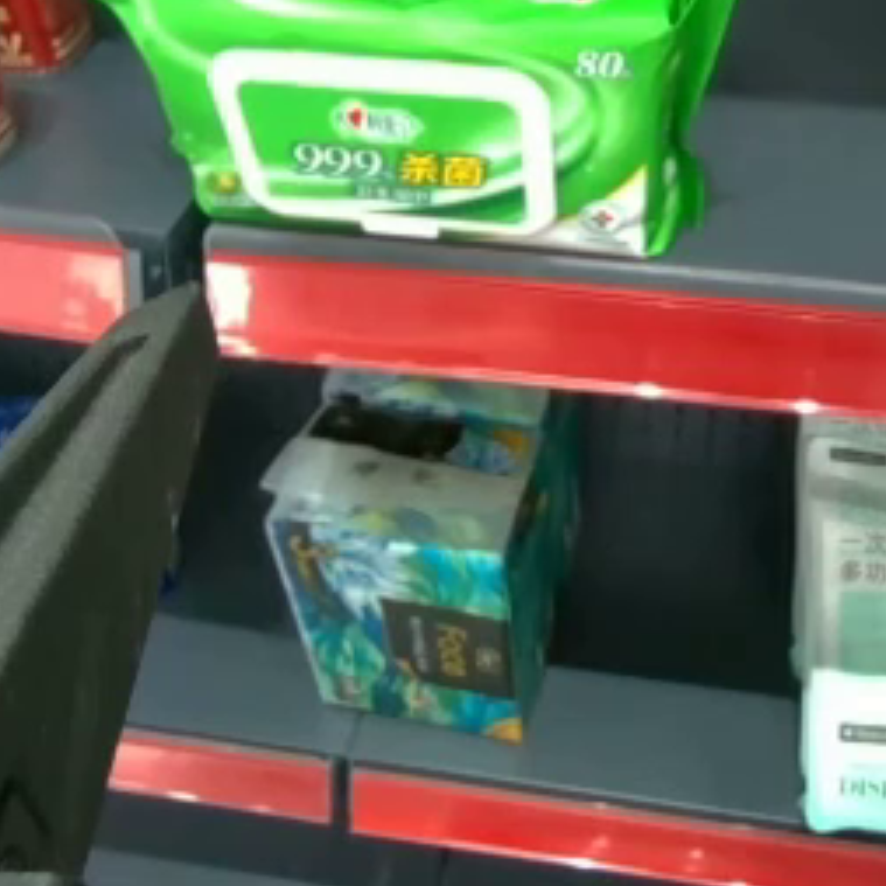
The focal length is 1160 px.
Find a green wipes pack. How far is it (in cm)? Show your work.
Pixel: (404, 71)
Edge pixels: (152, 77), (706, 94)
Size in the image = √((706 - 152)² + (94 - 77)²) = 554 px
Real size ≈ 18.3 cm
Distance = focal length · real size / size in the image = 1160 · 18.3 / 554 = 38.3 cm
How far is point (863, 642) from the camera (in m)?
0.670
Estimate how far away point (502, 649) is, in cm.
62.1
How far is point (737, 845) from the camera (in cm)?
65.9
